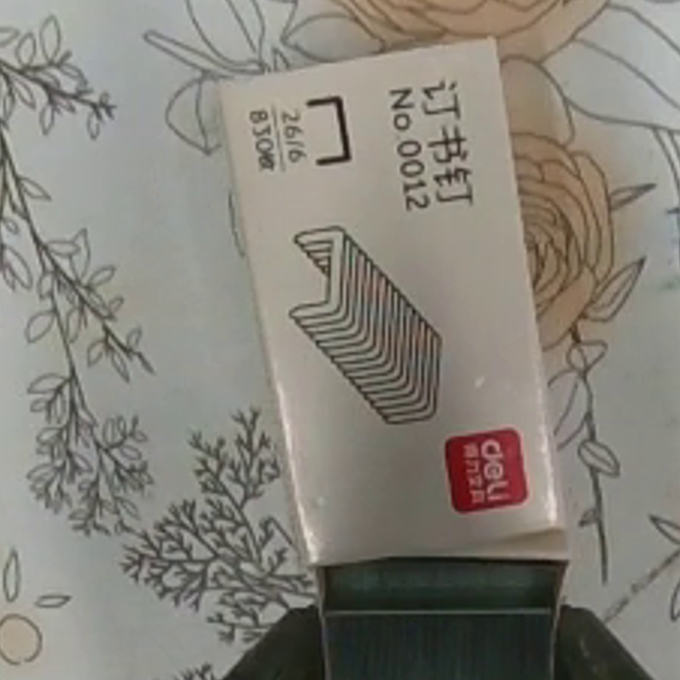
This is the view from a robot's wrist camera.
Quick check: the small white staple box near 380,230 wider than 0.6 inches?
Yes
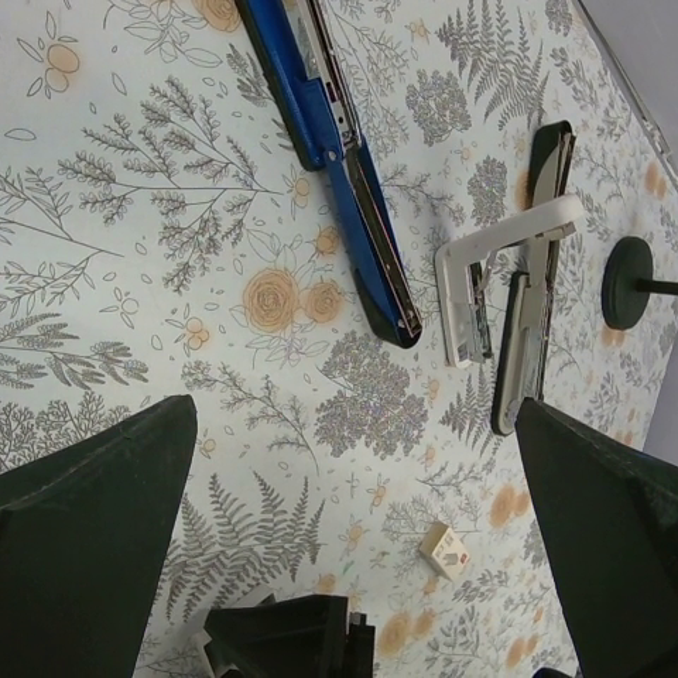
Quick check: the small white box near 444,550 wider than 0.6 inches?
Yes
